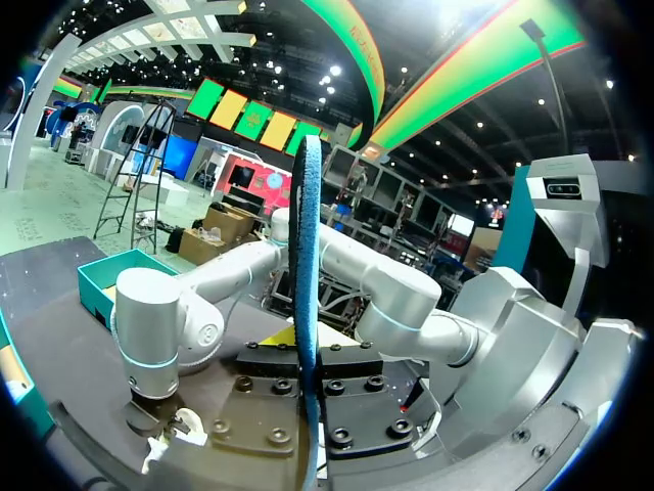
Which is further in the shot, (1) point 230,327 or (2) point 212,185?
(2) point 212,185

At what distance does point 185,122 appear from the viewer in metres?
6.037

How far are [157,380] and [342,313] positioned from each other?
2.514 meters

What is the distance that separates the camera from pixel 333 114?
6392mm

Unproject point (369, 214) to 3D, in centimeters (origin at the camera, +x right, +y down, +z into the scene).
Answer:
(59.7, -36.1, 251.6)

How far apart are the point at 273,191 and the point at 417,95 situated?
5082 millimetres

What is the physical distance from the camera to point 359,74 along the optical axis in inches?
142.50

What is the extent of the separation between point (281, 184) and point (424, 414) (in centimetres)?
686.9

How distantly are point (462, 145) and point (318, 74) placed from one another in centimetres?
463.3

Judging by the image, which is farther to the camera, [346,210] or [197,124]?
[197,124]

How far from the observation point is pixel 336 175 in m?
2.294

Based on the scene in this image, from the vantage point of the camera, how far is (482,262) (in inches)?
216.72

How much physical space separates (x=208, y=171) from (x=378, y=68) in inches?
240.55

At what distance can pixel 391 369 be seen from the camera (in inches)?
85.78

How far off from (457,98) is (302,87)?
459.1 cm

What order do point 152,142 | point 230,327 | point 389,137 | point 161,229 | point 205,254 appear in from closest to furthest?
point 230,327 → point 152,142 → point 205,254 → point 161,229 → point 389,137

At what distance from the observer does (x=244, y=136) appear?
6.604 meters

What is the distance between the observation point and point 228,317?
32.88 inches

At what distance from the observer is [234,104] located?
6.067 m

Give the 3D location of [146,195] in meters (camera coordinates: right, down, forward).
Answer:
(-4.159, -1.174, 3.896)

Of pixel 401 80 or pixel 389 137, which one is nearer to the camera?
pixel 401 80

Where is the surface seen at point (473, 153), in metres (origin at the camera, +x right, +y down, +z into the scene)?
(4.648, -2.727, 4.864)

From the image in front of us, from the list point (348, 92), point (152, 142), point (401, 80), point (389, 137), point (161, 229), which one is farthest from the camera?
point (389, 137)
